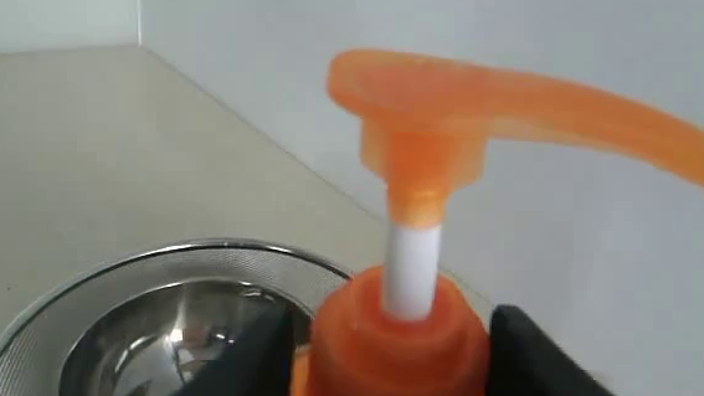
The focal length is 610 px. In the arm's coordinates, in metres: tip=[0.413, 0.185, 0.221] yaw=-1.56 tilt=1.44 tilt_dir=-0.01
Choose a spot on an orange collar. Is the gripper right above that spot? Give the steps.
Orange collar: at (395, 385)
Going straight down, the gripper lands at: (390, 346)
Gap right in the image ≈ 0.000 m
Gap up in the image ≈ -0.018 m
Image right, in the arm's axes = (cos(yaw), sin(yaw)) = (cos(-1.56), sin(-1.56)) = (0.011, -1.000)
Image up, in the arm's axes = (-sin(yaw), cos(yaw)) = (1.000, 0.011)
Move = gap right × image right + gap up × image up = 0.000 × (0.011, -1.000) + (-0.018) × (1.000, 0.011) = (-0.018, 0.000) m
Goal = tip + move = (0.413, 0.185) + (-0.018, 0.000) = (0.395, 0.185) m
Distance to move = √((-0.018)² + 0.000²) = 0.018 m
Lined up (within 0.02 m)? 0.018 < 0.02, so yes
